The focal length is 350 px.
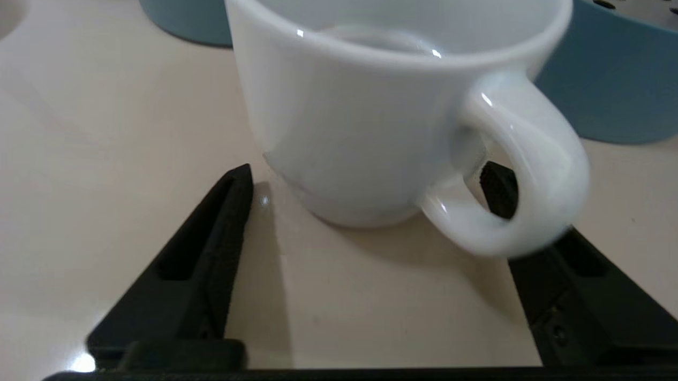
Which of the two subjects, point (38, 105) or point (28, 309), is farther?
point (38, 105)

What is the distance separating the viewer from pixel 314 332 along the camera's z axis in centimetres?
9.1

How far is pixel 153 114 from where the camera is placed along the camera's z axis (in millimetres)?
125

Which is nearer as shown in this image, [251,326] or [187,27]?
[251,326]

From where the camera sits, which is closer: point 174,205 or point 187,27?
point 174,205

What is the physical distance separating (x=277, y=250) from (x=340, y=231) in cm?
2.0

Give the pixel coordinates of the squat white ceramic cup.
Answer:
(370,115)

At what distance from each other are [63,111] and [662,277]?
0.672 ft

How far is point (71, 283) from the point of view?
9.3cm

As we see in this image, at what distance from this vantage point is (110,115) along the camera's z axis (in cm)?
12.4

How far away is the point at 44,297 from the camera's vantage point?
0.298 ft

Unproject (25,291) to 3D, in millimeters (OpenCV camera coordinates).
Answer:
(-81, 26, 91)

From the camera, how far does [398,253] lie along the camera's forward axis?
0.104 meters

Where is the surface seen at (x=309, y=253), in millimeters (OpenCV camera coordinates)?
(-8, 18, 102)

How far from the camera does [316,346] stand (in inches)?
3.51

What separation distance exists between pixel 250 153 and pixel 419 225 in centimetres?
6.0

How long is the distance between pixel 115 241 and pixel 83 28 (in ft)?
0.346

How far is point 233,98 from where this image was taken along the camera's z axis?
5.21 inches
